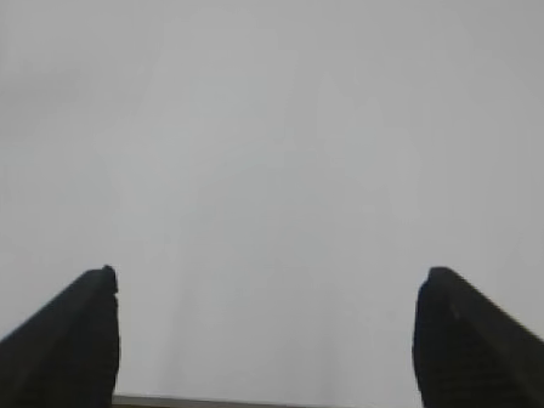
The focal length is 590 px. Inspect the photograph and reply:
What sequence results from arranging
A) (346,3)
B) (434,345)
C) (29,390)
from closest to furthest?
1. (29,390)
2. (434,345)
3. (346,3)

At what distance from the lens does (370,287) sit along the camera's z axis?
1.243ft

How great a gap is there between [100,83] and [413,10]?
0.291m

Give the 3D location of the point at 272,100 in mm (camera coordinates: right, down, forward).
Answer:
(0, -82, 466)

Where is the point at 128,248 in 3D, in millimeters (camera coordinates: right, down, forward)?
(-92, 28, 383)

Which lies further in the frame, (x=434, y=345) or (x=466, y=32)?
(x=466, y=32)

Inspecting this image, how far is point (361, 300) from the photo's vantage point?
0.373 meters

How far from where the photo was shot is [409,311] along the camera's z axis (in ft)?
1.214

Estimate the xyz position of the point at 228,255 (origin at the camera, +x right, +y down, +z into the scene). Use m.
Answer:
(-0.028, 0.033, 0.385)

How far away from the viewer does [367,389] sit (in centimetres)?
34.3

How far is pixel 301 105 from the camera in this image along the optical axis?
466 millimetres

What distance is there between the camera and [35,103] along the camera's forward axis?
0.448m

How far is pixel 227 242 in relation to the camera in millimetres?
390

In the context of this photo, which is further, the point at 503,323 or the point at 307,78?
the point at 307,78

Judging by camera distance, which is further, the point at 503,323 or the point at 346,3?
the point at 346,3

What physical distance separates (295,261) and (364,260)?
4.5 cm

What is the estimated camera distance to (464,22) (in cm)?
53.7

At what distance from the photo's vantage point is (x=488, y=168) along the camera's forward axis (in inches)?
17.31

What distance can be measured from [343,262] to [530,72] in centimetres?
25.7

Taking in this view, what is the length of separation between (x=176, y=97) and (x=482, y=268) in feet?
0.836

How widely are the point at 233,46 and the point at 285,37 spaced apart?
0.048 m

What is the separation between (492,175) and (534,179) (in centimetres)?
3.1

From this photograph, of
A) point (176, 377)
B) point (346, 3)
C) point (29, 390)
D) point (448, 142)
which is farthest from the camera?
point (346, 3)
